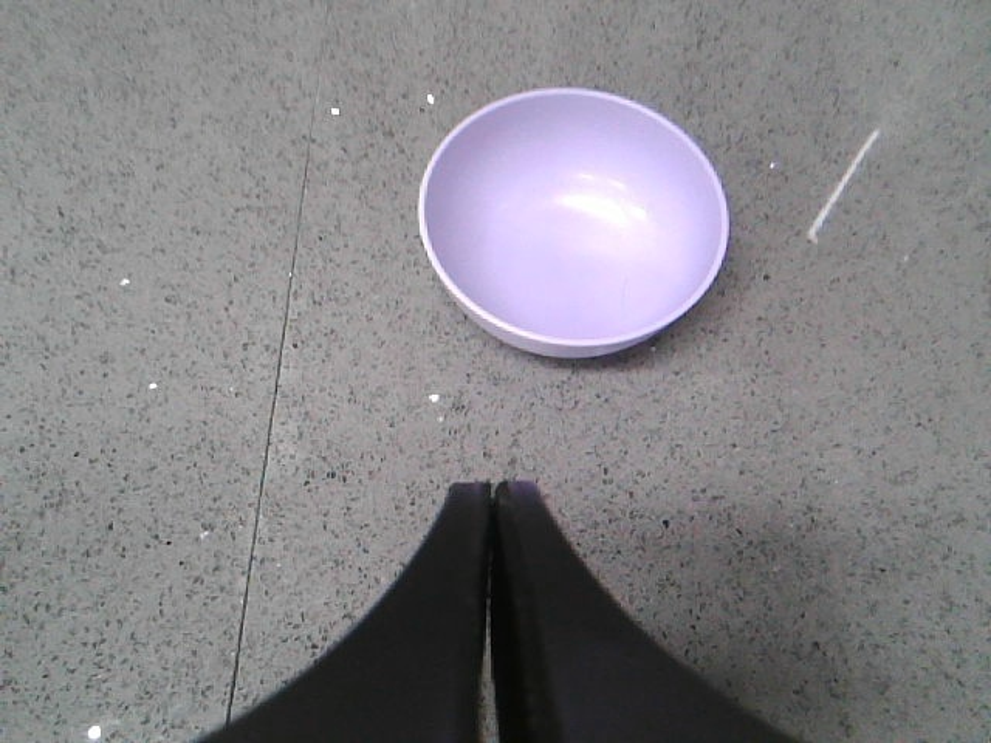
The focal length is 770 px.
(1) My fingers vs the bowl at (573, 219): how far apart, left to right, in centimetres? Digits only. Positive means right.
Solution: 4.2
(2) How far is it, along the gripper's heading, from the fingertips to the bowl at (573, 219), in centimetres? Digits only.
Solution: 27.3
